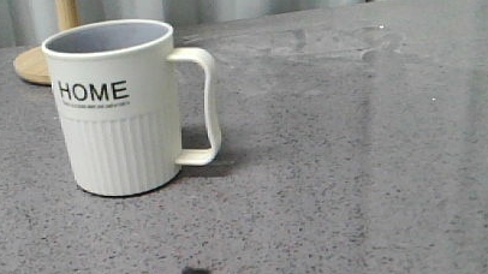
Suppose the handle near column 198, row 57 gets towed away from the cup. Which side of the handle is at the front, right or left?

right

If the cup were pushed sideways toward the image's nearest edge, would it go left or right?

left

